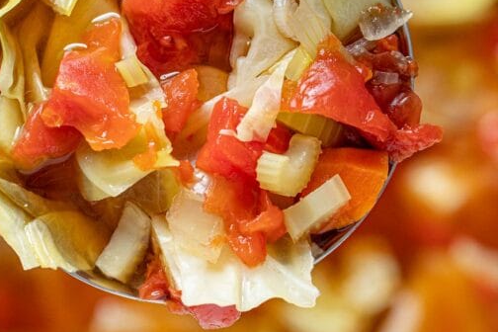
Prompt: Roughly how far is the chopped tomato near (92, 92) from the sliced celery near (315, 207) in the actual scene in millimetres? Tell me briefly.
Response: 50 mm

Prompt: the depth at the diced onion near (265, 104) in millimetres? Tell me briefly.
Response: Estimated at 312 mm.

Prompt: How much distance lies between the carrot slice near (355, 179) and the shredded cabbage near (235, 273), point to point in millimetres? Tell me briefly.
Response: Straight line: 30 mm.

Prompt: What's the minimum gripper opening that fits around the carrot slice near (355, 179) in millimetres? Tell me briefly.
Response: It's about 17 mm across.

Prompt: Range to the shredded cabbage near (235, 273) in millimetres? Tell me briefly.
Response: 315 mm, roughly.

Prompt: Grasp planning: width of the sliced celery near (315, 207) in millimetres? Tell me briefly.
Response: 7 mm or so.

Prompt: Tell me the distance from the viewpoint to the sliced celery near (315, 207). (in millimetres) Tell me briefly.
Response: About 317 mm.

